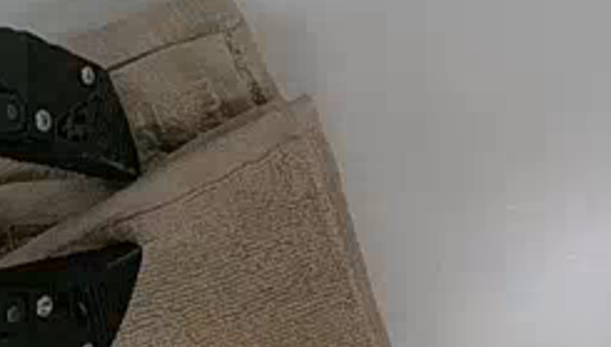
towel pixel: (250, 288)
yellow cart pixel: no yellow cart in view
